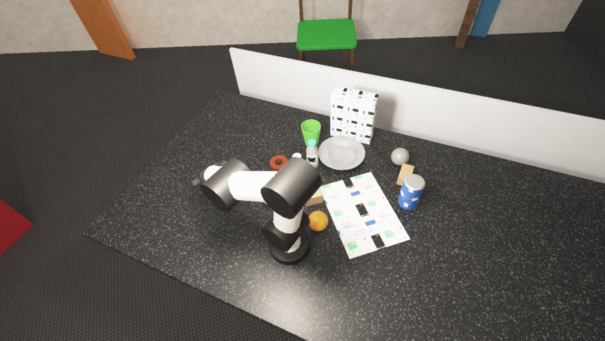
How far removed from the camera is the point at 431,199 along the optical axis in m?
1.12

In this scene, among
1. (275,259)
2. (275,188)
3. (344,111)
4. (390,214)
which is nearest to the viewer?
(275,188)

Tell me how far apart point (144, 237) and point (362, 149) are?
851 mm

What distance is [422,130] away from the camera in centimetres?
147.9

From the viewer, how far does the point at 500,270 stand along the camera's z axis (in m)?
0.95

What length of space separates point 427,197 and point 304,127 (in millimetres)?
536

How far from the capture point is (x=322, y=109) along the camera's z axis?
164.3 centimetres

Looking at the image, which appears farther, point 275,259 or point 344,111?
point 344,111

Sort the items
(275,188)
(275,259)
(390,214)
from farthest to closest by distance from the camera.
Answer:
(390,214) → (275,259) → (275,188)

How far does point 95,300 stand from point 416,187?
67.69 inches

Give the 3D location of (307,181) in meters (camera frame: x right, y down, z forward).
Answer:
(0.011, 0.025, 0.715)

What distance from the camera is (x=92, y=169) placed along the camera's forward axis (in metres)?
2.28

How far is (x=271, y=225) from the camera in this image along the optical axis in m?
0.89

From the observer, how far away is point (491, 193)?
112.4 cm

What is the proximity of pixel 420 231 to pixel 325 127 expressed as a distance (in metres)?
0.59

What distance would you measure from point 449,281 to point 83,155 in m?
2.55

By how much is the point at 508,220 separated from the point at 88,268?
81.28 inches

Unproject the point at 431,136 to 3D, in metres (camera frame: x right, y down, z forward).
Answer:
(0.600, -0.158, 1.482)

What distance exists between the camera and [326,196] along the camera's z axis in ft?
3.79

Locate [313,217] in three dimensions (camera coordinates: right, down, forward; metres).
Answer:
(0.036, 0.152, 1.033)

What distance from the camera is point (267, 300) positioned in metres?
0.93

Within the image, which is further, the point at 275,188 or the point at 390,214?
the point at 390,214
